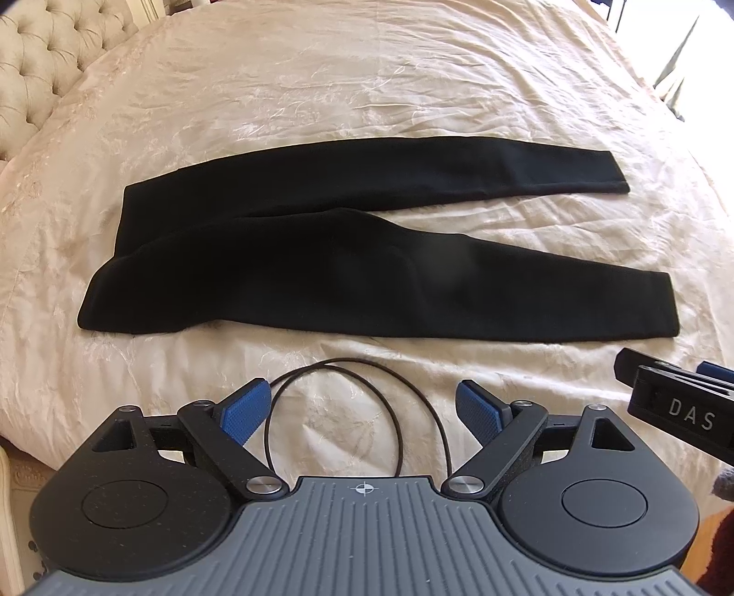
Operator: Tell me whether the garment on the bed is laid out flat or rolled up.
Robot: Laid out flat
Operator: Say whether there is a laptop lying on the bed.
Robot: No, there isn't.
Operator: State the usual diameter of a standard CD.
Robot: 12 centimetres
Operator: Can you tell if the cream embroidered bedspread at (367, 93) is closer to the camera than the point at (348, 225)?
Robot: No
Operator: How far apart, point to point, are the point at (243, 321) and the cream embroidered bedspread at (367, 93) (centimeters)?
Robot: 45.9 cm
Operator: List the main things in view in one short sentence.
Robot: Black pants lie on a cream bedspread, with a tufted headboard, a black cable and a dark gripper also in view.
